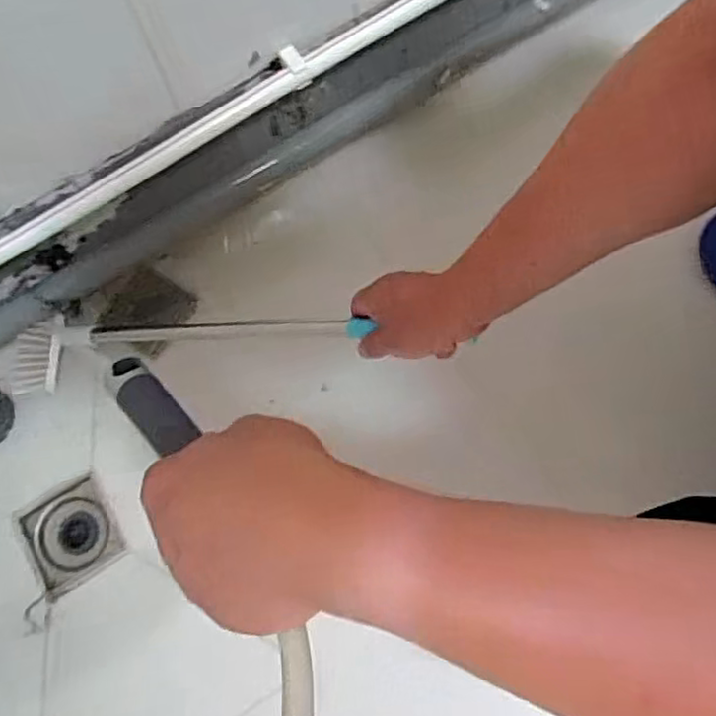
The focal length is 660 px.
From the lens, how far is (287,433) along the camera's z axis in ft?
0.942

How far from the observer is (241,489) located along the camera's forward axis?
269 millimetres

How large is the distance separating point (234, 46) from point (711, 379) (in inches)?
23.63

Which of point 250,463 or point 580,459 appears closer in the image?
point 250,463

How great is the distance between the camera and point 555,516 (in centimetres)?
25.7

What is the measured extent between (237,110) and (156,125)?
80 mm

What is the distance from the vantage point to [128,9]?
20.96 inches

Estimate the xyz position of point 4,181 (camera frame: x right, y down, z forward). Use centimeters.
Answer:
(-32.3, -16.0, 59.3)

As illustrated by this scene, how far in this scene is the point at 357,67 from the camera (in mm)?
744

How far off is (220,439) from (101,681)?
51.8 cm

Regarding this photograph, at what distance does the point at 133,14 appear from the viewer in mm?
539

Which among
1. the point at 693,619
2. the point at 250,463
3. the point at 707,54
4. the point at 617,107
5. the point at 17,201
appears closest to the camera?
the point at 693,619

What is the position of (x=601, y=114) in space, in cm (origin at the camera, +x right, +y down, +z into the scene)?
(13.4, -13.4, 37.5)

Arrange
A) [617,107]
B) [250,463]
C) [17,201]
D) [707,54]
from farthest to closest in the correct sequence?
[17,201]
[617,107]
[707,54]
[250,463]

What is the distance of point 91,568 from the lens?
2.290 feet

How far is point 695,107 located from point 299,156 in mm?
446

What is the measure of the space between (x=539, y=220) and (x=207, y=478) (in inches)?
10.74

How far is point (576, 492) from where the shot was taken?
0.743m

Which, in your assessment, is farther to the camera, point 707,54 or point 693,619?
point 707,54

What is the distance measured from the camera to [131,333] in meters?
0.693

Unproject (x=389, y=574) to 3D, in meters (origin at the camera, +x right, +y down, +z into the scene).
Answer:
(0.011, 0.077, 0.235)

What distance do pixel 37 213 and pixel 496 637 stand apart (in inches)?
23.27

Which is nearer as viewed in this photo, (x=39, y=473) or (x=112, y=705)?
(x=112, y=705)
